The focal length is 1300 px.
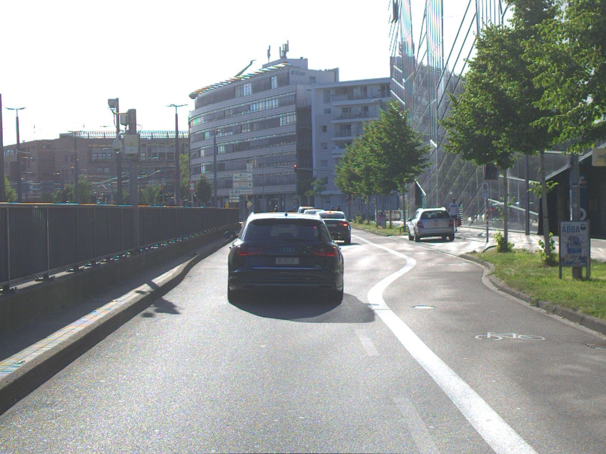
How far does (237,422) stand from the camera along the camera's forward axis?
930cm

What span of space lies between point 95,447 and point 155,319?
911cm

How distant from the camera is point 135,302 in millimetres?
18389

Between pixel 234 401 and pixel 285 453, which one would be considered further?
pixel 234 401

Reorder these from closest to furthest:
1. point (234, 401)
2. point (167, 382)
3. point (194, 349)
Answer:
1. point (234, 401)
2. point (167, 382)
3. point (194, 349)

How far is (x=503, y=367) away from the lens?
12.5 m

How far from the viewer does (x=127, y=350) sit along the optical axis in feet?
45.2

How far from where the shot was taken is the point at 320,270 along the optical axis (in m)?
19.4

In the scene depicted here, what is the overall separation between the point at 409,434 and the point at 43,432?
97.4 inches

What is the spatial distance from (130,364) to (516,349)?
14.2ft

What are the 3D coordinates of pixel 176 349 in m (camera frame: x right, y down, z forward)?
(-1.34, 1.29, 13.74)

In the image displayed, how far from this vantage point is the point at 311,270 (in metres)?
19.5

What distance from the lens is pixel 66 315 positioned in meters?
16.1

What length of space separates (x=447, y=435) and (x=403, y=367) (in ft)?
12.5

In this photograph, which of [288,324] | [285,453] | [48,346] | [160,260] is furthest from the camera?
[160,260]

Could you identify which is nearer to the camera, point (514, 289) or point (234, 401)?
point (234, 401)

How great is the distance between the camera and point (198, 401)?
406 inches

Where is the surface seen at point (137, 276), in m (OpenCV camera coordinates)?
(-3.09, 0.93, 24.26)

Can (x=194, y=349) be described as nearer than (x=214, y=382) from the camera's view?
No

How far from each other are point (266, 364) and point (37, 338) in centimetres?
253

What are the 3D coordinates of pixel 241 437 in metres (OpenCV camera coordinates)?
(-0.41, 1.42, 8.79)

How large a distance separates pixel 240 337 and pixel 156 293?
547 cm

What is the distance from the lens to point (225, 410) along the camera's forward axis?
9849mm
